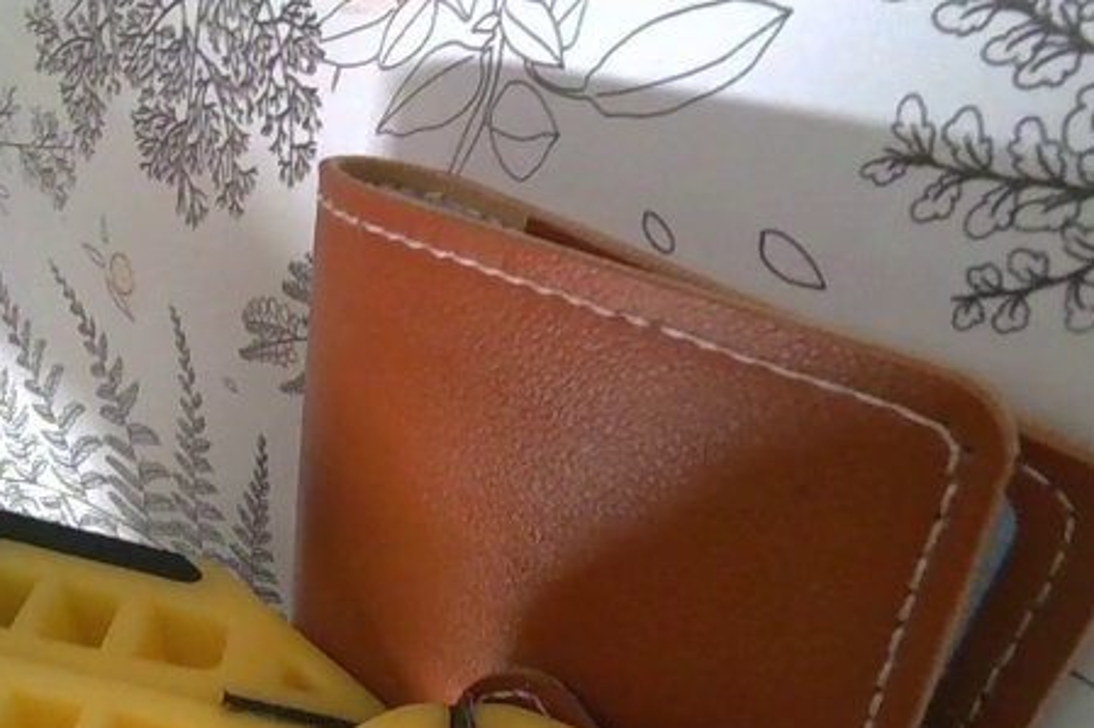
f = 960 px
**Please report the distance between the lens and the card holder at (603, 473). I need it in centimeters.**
8.0 cm

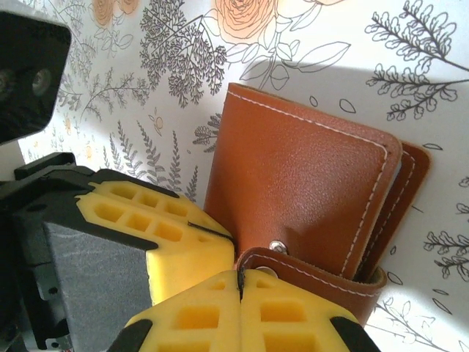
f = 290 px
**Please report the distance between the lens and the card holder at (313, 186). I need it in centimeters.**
9.2 cm

